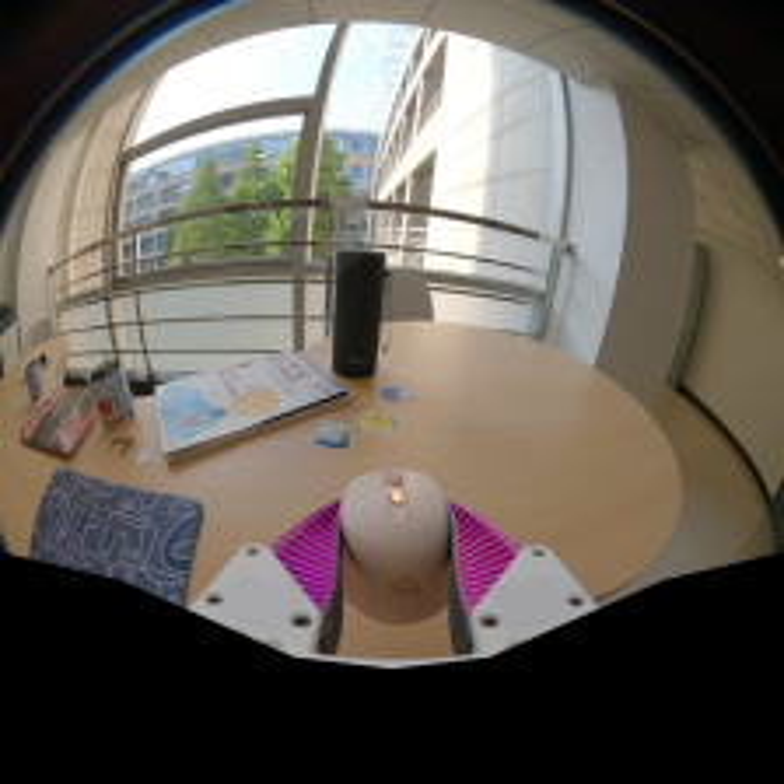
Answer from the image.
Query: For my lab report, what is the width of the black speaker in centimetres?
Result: Around 6.8 cm
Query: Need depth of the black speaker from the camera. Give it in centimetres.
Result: Around 44.8 cm
